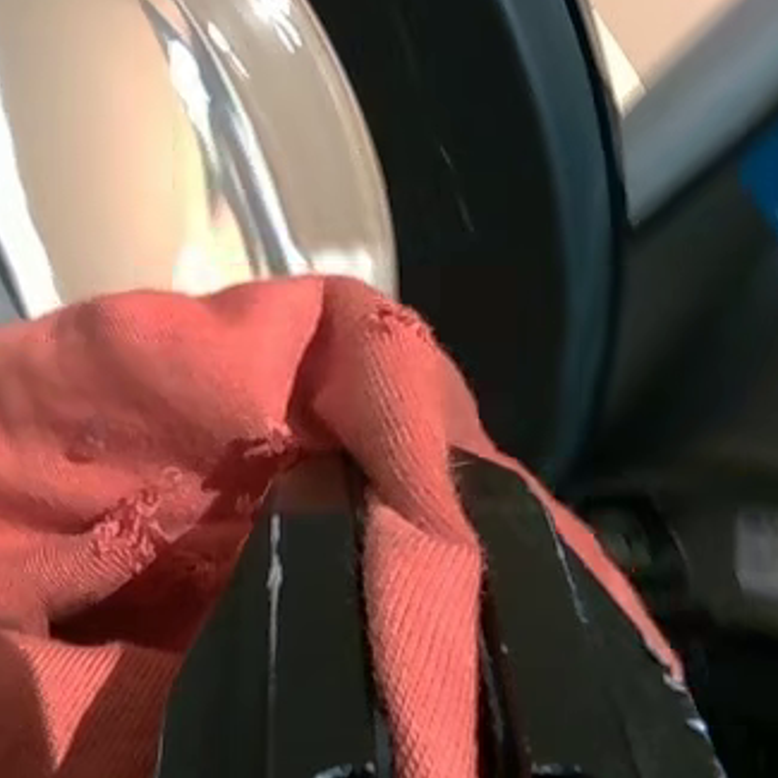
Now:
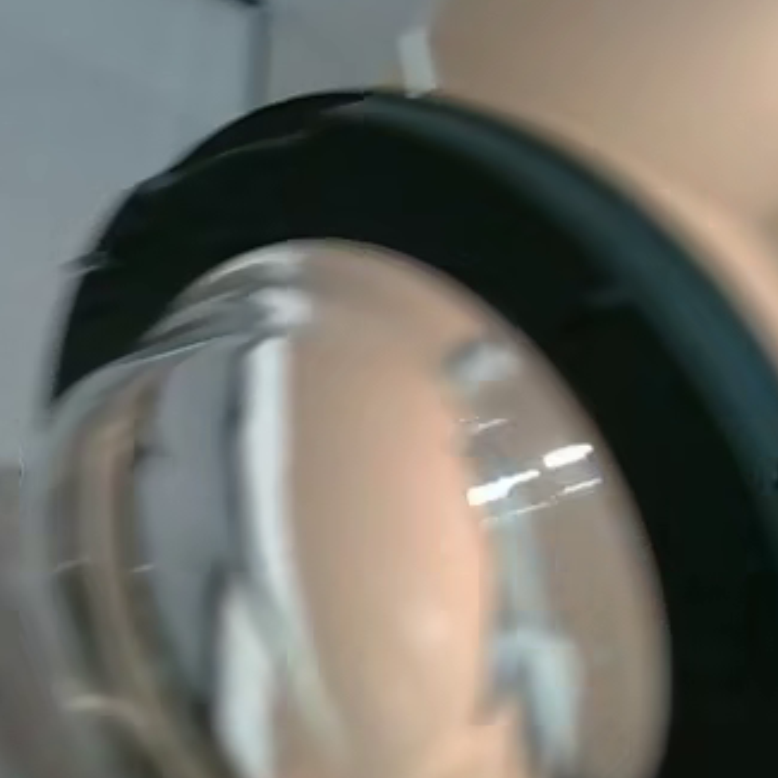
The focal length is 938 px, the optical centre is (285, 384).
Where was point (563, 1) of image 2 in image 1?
out of view
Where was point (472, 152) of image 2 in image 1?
out of view
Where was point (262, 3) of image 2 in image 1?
out of view
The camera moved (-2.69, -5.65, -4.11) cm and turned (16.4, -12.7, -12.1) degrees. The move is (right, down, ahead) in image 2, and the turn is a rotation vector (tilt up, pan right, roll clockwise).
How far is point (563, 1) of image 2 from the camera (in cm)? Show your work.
Same point in image 1: out of view, so can't triangulate
Estimated depth ≈ 84.3 cm
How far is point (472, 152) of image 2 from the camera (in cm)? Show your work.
Same point in image 1: out of view, so can't triangulate
Estimated depth ≈ 31.4 cm
